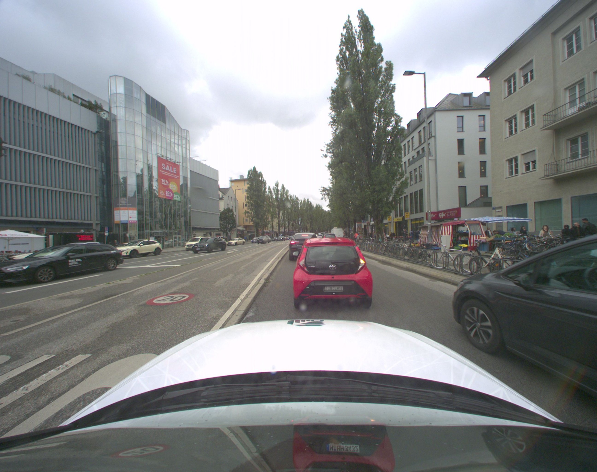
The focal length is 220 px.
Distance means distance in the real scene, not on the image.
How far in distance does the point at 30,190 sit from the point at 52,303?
35408mm

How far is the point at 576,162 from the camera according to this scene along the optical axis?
16.8 meters

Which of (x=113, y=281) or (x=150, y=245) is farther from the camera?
(x=150, y=245)

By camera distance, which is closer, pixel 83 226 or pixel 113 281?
pixel 113 281

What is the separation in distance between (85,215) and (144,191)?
796 cm

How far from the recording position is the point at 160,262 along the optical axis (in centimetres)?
1489

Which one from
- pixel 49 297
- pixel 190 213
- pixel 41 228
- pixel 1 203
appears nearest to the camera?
pixel 49 297

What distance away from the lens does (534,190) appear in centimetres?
1949

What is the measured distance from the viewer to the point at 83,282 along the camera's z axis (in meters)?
8.28

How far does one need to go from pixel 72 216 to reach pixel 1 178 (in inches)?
275

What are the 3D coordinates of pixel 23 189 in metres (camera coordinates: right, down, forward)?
(-32.32, -5.13, 25.89)

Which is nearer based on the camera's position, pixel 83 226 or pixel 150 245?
pixel 150 245

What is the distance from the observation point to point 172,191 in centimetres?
4018

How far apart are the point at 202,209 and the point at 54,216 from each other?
29.1 m

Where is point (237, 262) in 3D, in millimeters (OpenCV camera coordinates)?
(-3513, 1453, 11984)

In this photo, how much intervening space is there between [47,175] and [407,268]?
42.4m

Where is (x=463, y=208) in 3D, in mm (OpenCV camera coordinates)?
(20253, -3228, 28119)

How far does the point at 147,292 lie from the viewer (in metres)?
6.06

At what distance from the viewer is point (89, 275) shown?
33.0 feet

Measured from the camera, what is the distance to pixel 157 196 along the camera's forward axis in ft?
122

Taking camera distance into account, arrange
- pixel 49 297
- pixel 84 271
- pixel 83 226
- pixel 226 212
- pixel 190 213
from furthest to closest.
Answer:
pixel 226 212, pixel 190 213, pixel 83 226, pixel 84 271, pixel 49 297

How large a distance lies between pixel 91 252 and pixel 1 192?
2733 cm

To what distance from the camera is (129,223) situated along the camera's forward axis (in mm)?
32875
